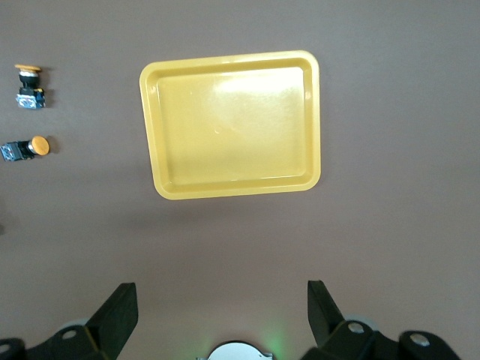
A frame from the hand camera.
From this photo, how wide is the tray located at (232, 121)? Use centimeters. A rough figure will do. Approximately 33 centimeters.
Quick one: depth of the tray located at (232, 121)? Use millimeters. Its depth is about 575 millimeters.
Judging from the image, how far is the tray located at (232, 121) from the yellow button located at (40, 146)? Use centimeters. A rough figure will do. Just about 38 centimeters.
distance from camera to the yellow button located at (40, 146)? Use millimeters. Estimated at 568 millimeters.
